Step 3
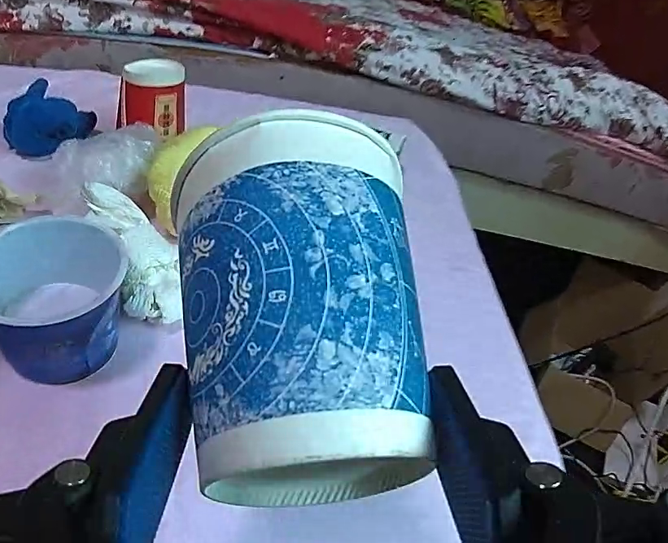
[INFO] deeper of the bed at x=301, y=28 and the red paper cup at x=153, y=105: the bed
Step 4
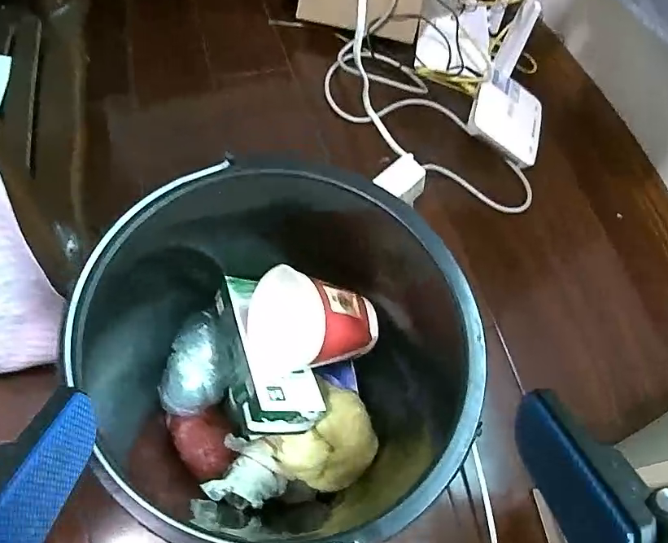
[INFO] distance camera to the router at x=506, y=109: 26 inches
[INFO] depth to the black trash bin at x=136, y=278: 12 inches
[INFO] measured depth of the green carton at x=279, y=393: 14 inches
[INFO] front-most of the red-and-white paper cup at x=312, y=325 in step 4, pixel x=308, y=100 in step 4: the red-and-white paper cup at x=312, y=325 in step 4
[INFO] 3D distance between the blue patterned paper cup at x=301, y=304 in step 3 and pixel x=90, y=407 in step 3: 7 inches
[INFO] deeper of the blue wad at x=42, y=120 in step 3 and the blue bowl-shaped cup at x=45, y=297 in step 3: the blue wad
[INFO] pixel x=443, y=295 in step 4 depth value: 12 inches
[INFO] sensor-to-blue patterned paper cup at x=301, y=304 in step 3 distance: 4 inches
